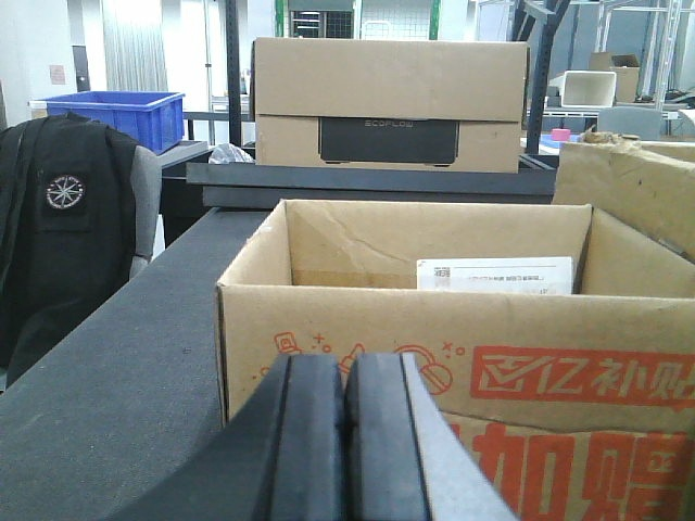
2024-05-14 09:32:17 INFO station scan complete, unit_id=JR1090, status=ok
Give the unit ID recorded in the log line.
The unit ID is JR1090.
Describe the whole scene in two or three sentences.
A dark gripper reaches in from the bottom of the view towards an open cardboard box with red printing on a dark tabletop. A black garment or bag with a round white emblem hangs over a grey chair back on the left. Behind the table are a closed cardboard box, a blue plastic bin and other items in a bright indoor room.
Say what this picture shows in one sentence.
An open cardboard box with red printing sits on a dark surface in front of a gripper, with another cardboard box and workshop clutter behind it.
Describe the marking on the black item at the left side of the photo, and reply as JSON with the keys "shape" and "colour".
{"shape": "round emblem with lines radiating from the centre", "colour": "white"}
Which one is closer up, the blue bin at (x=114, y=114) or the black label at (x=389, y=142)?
black label
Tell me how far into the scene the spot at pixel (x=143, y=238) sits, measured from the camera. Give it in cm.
111.8
